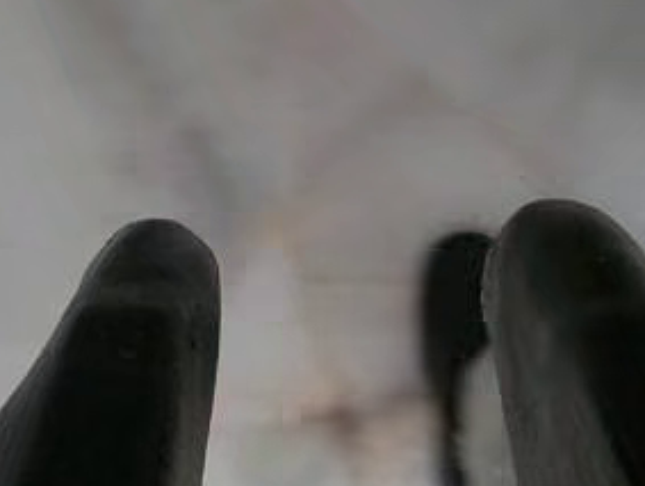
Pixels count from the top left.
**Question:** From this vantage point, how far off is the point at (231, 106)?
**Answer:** Estimated at 62.9cm.

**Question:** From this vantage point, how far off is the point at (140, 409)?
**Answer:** Estimated at 6.4cm.

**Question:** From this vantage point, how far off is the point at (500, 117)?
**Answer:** Estimated at 63.3cm.

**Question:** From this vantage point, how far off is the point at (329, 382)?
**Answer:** Estimated at 63.5cm.

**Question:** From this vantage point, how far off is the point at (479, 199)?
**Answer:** Estimated at 63.4cm.

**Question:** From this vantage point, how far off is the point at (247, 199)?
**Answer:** Estimated at 63.2cm.

